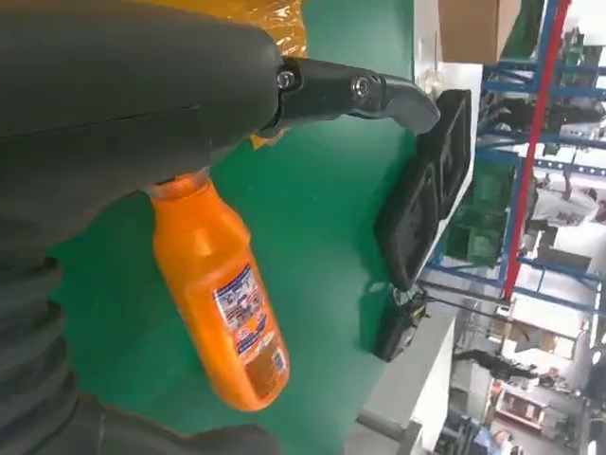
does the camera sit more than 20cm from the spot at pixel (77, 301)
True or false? True
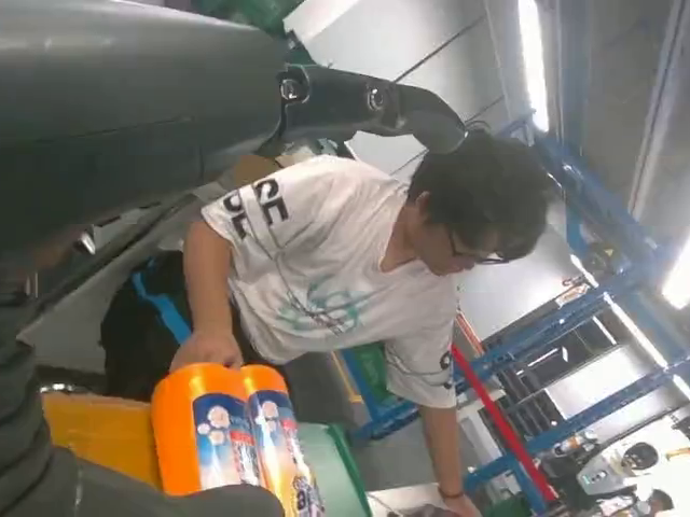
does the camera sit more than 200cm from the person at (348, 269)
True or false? False
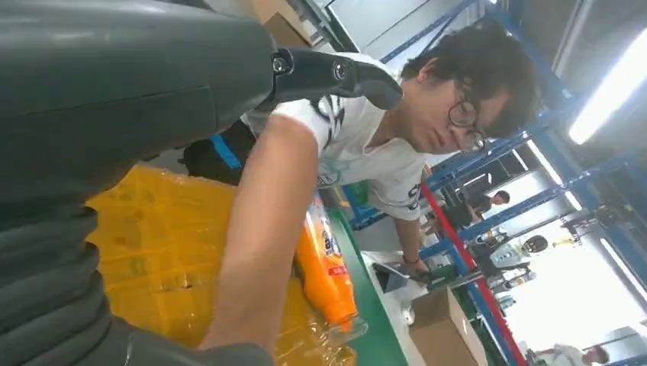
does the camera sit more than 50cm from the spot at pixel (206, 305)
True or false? False
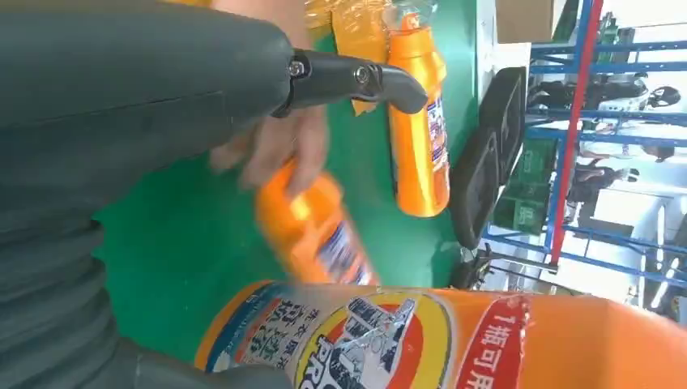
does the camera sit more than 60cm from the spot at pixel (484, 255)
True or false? True
